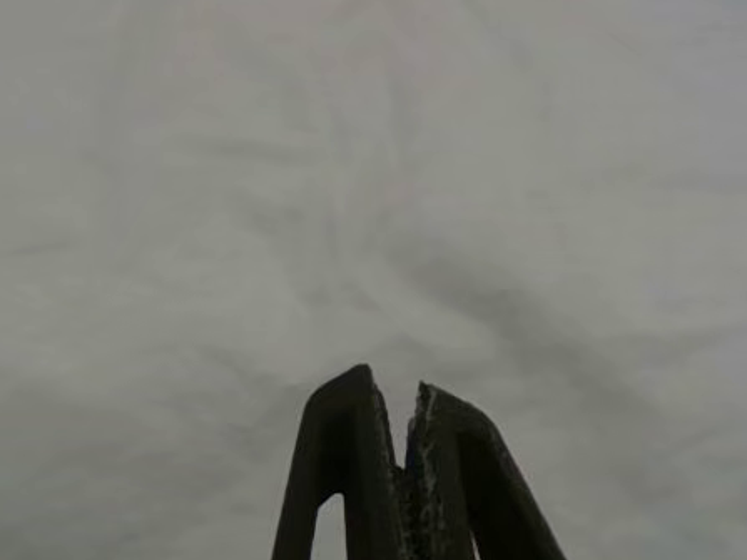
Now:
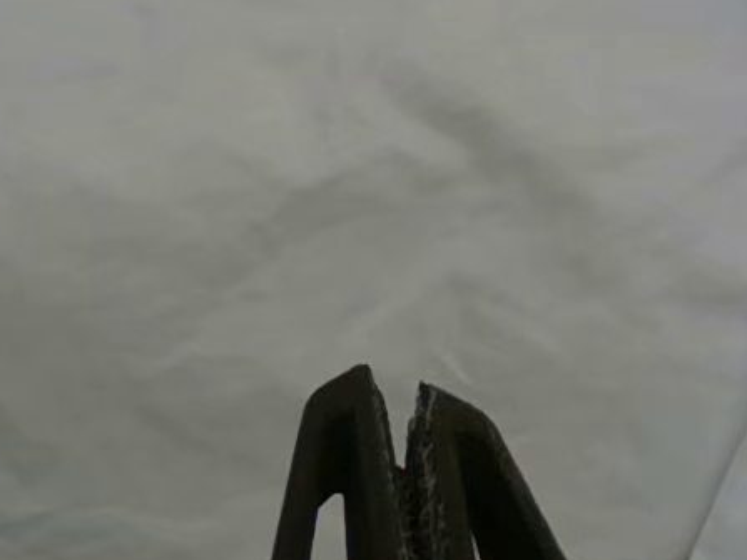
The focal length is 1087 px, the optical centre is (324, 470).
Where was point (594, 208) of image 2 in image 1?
[648, 408]
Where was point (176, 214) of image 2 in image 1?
[145, 417]
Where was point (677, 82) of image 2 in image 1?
out of view
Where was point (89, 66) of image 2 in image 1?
[39, 235]
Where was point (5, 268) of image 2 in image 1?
out of view
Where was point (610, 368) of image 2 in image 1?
out of view
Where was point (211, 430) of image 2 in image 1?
out of view
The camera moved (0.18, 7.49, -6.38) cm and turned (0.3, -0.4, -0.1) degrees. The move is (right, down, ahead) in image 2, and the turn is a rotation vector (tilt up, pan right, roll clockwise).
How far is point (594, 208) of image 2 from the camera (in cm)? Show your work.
Same point in image 1: (648, 408)
Lens distortion: small
Corrected for the turn = (648, 408) rotated by (-0.3, 0.4, 0.1) degrees = (656, 414)
Disparity in y = 414 − 208 = 206 px
Pixels from centre = 414 − 470 = -56 px
Depth = (focal length × move down − pixels from centre × move ahead) ÷ disparity = (1087 × 7.49 − (-56) × (-6.38)) ÷ 206 = (8141.63 − 357.28) ÷ 206 = 7784.35 ÷ 206 = 37.8 cm
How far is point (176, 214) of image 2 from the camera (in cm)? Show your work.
Same point in image 1: (145, 417)
Lens distortion: small
Corrected for the turn = (145, 417) rotated by (-0.3, 0.4, 0.1) degrees = (153, 422)
Disparity in y = 422 − 214 = 208 px
Pixels from centre = 422 − 470 = -48 px
Depth = (focal length × move down − pixels from centre × move ahead) ÷ disparity = (1087 × 7.49 − (-48) × (-6.38)) ÷ 208 = (8141.63 − 306.24) ÷ 208 = 7835.39 ÷ 208 = 37.7 cm
